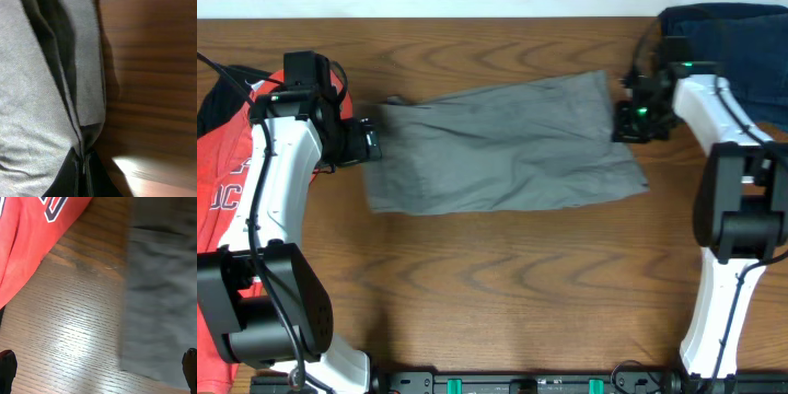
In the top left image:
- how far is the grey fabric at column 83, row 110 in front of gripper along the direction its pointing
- Around 0.008 metres.
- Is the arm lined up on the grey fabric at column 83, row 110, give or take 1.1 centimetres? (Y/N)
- N.
